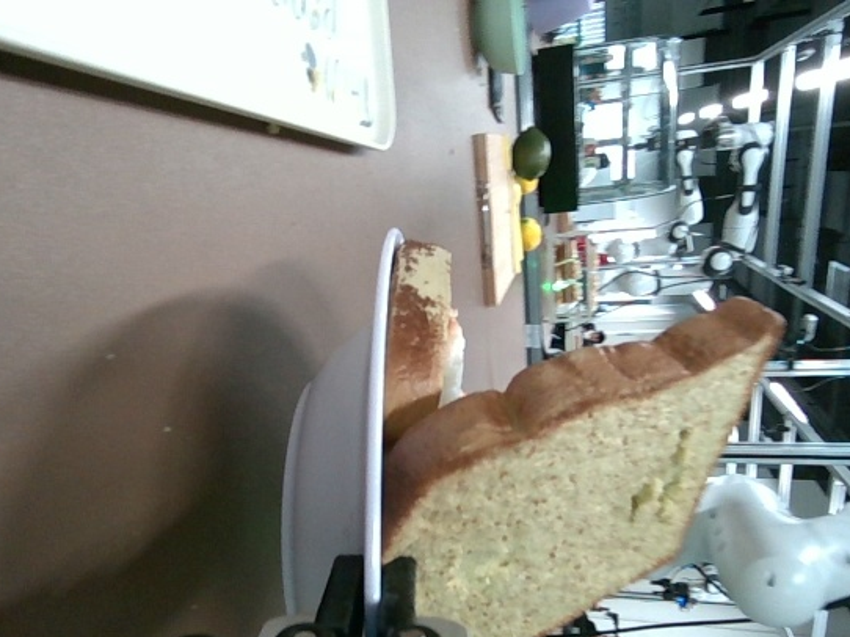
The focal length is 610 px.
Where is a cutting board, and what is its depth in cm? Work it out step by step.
Position in the image: (497, 207)
Edge pixels: (494, 134), (504, 296)
Span in the image = sqrt((504 - 494)^2 + (296 - 134)^2) = 162 px
Actual span: about 23.7 cm
Depth = focal length * actual span / span in the image = 610 * 23.7 / 162 = 89.2 cm
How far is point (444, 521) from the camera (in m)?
0.161
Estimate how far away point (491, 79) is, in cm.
94.1
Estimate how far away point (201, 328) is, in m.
0.218
